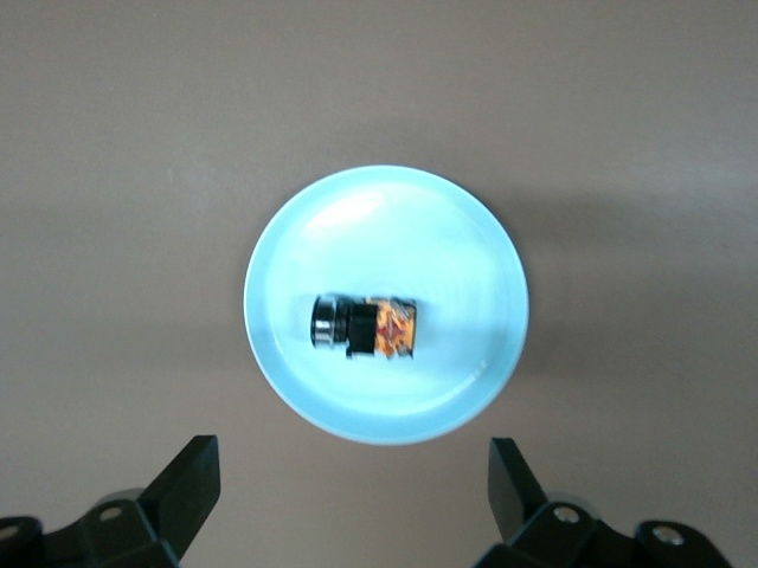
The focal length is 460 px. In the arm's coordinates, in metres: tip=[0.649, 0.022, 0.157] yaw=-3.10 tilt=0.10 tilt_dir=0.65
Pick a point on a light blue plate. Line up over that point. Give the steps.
Light blue plate: at (374, 230)
Spot straight below the gripper: (383, 356)
Error right in the picture ~ -0.006 m
Error up in the picture ~ 0.080 m
Picture right, in the arm's axes = (cos(yaw), sin(yaw)) = (cos(-3.10), sin(-3.10)) = (-0.999, -0.042)
Picture up, in the arm's axes = (-sin(yaw), cos(yaw)) = (0.042, -0.999)
Move = error right * picture right + error up * picture up = -0.006 * (-0.999, -0.042) + 0.080 * (0.042, -0.999) = (0.009, -0.080) m
New position = tip + move = (0.649, 0.022) + (0.009, -0.080) = (0.658, -0.058) m
Length of the move = sqrt(0.009**2 + (-0.080)**2) = 0.081 m
Lined up already (within 0.02 m)? 0.081 >= 0.02, so no
